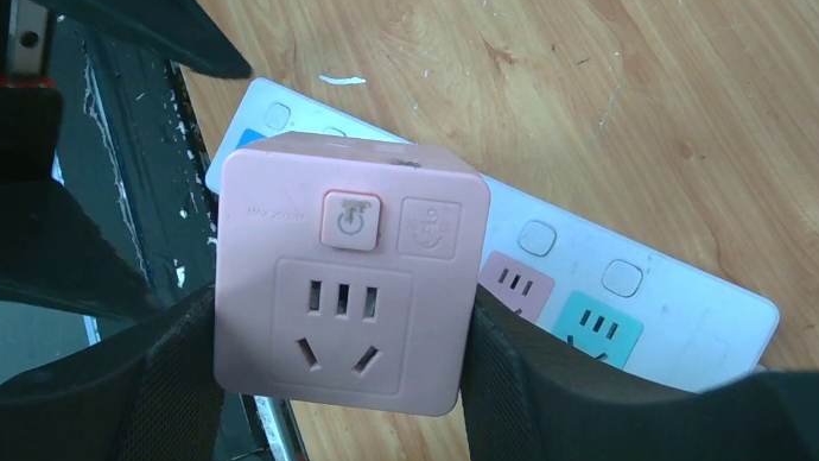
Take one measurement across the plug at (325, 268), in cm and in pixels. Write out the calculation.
Actual size ≈ 5.7 cm
Edge pixels: (218, 256), (475, 286)
Size in the image = √((475 - 218)² + (286 - 256)²) = 259 px
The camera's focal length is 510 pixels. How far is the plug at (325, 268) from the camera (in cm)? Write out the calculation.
Depth = focal length · actual size / size in the image = 510 · 5.7 / 259 = 11.2 cm
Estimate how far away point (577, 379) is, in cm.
7.5
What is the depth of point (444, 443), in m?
0.279
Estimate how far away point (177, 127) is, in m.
0.375
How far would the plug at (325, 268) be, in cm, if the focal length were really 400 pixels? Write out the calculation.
Depth = focal length · actual size / size in the image = 400 · 5.7 / 259 = 8.8 cm
